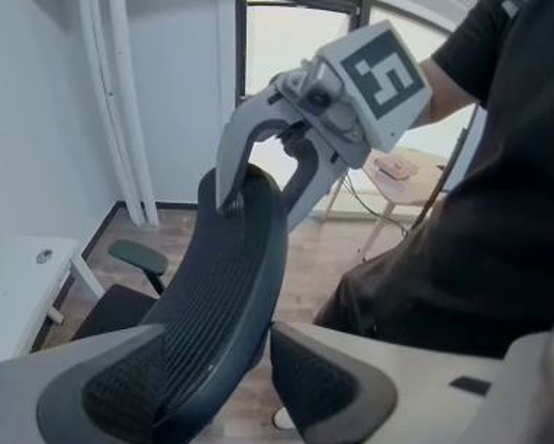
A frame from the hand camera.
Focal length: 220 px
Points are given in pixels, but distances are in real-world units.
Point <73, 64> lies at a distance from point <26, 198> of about 103 cm.
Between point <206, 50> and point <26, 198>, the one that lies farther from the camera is point <206, 50>.
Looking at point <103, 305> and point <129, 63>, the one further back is point <129, 63>.
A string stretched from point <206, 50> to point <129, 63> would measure 50 cm.
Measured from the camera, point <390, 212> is 130 cm away.
